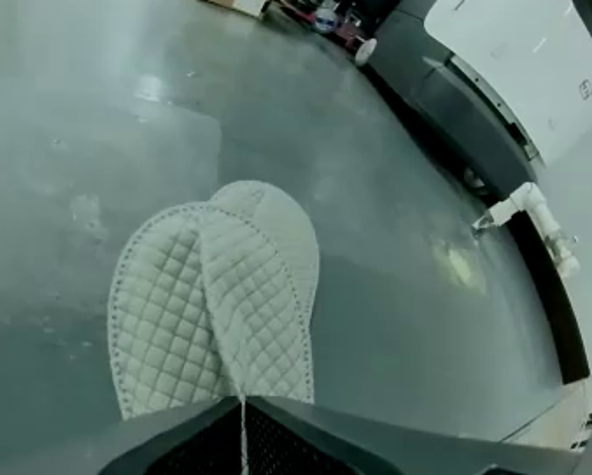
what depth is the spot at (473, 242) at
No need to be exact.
Approx. 0.58 meters

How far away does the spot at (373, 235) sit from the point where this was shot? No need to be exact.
Approx. 0.34 meters

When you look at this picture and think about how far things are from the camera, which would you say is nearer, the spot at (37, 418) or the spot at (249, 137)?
The spot at (37, 418)

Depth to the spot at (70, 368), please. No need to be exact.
Approx. 0.11 meters

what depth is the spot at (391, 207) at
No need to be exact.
Approx. 0.42 meters

